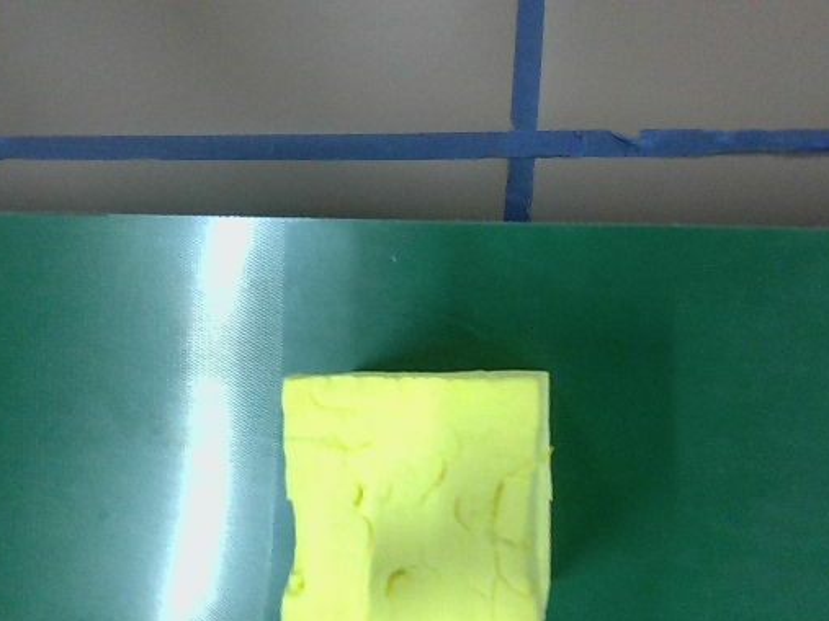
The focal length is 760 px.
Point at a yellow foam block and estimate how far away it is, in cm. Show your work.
Position in the image: (419, 473)
Edge pixels: (295, 515), (549, 517)
Size in pixels = sqrt((549 - 295)**2 + (517 - 515)**2) = 254 px
Physical size ~ 6.2 cm
Distance from the camera = focal length * physical size / size in pixels = 760 * 6.2 / 254 = 18.6 cm
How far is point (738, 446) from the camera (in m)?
0.206
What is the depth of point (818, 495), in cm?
20.2
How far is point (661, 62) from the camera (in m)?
0.274
